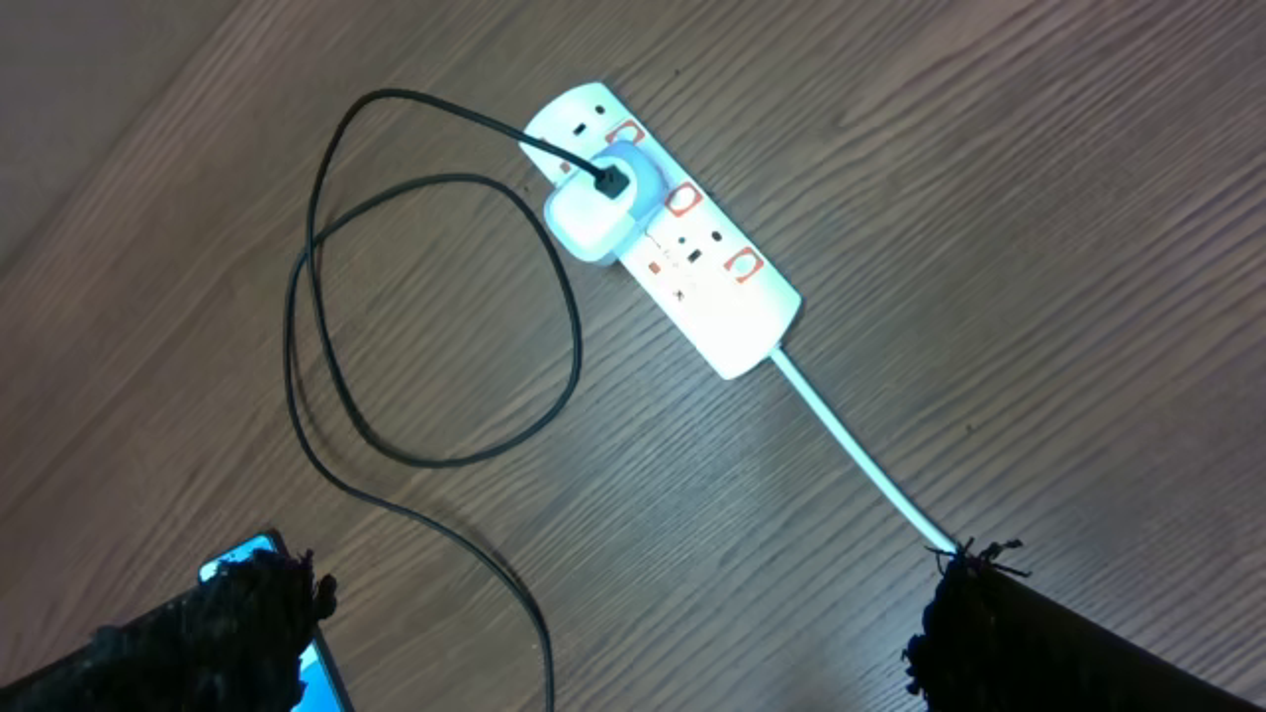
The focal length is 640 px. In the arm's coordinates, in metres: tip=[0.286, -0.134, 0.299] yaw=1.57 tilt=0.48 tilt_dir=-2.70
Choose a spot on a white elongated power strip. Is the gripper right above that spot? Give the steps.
White elongated power strip: at (693, 260)
Spot straight below the gripper: (737, 410)
Offset right in the picture ~ -0.026 m
Offset up in the picture ~ 0.091 m
Picture right, in the arm's axes = (cos(yaw), sin(yaw)) = (cos(1.57), sin(1.57)) = (0.001, 1.000)
Picture up, in the arm's axes = (-sin(yaw), cos(yaw)) = (-1.000, 0.001)
Move = offset right * picture right + offset up * picture up = -0.026 * (0.001, 1.000) + 0.091 * (-1.000, 0.001) = (-0.091, -0.026) m
Target = tip + move = (0.286, -0.134) + (-0.091, -0.026) = (0.195, -0.160) m
Length of the move = sqrt((-0.091)**2 + (-0.026)**2) = 0.095 m
Lined up (within 0.02 m)? 0.095 >= 0.02, so no
